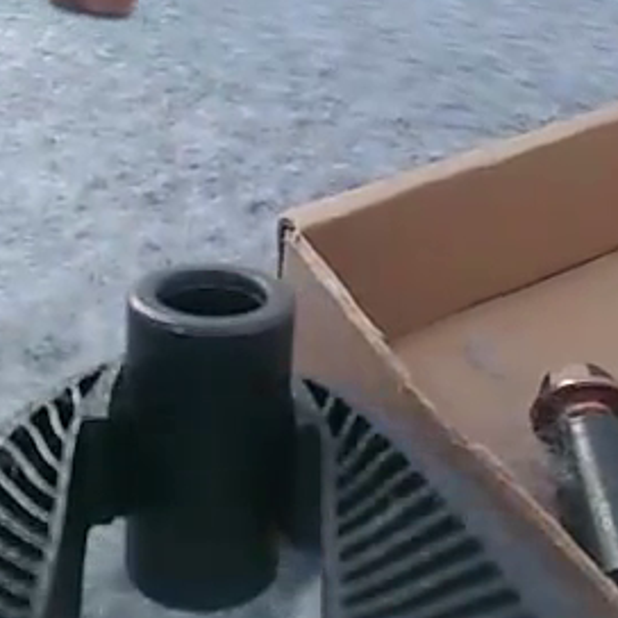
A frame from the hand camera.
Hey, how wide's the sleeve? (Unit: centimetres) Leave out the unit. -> 2.1
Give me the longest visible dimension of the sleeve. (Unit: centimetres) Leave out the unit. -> 4.1
